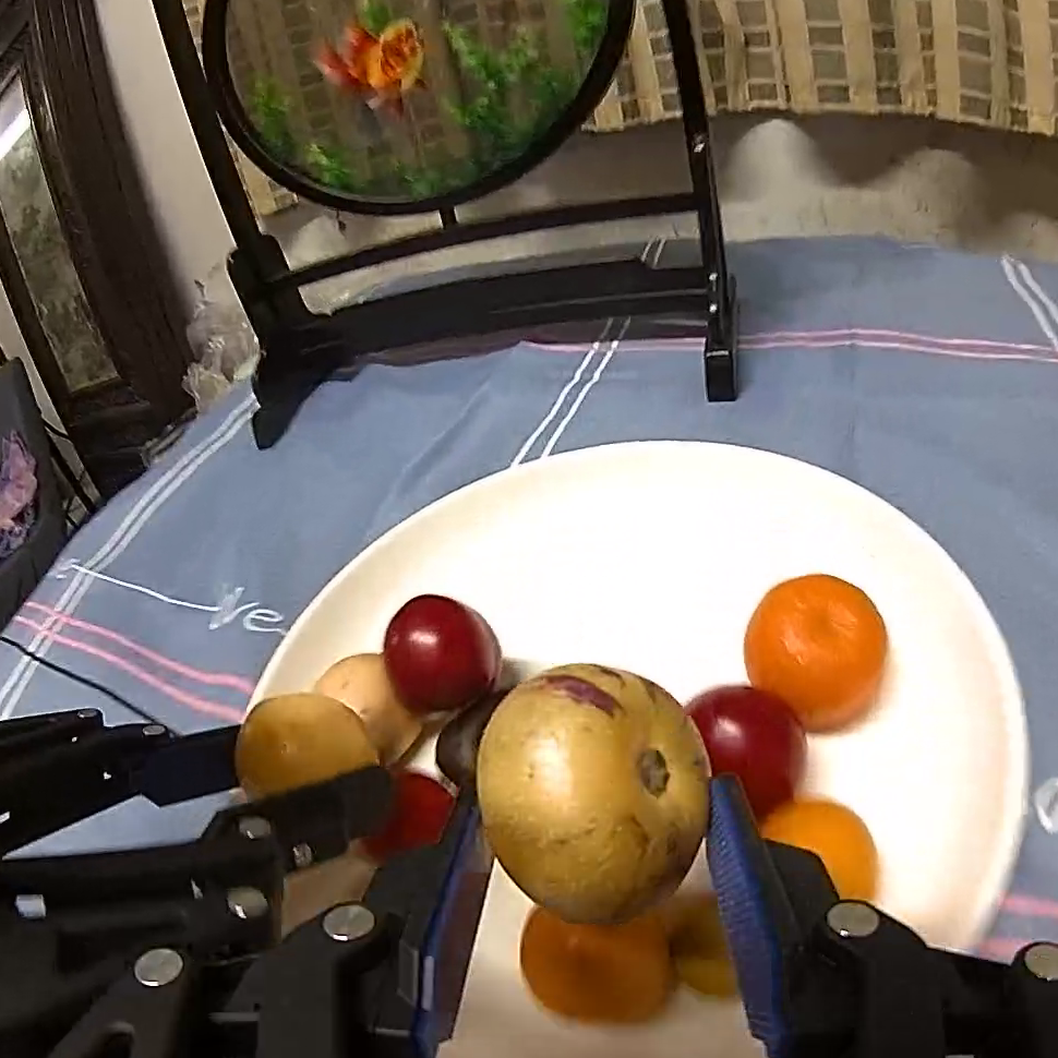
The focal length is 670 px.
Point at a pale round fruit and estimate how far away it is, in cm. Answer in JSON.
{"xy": [591, 771], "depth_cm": 9.7}
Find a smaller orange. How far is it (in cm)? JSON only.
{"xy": [816, 826], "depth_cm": 15.2}
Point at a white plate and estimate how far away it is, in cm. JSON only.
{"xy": [640, 560], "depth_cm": 26.6}
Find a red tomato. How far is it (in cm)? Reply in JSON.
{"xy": [422, 806], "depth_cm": 18.5}
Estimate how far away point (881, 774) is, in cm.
18.8
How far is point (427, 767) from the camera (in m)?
0.223
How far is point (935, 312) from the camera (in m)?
0.369
